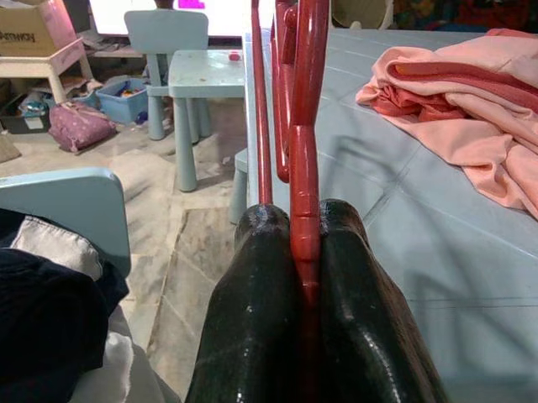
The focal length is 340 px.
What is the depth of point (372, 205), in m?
0.218
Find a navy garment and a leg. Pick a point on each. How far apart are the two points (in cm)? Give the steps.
Navy garment: pixel (53, 306), depth ≈ 18.5 cm
Leg: pixel (186, 168), depth ≈ 132.4 cm
Gap across the image ≈ 28.5 cm
Depth gap = 132.4 − 18.5 = 113.9 cm
Distance = √(gap across the image² + depth gap²) = √(28.5² + 113.9²) = 117.4 cm
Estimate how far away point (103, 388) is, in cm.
25.8
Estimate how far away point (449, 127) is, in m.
0.280
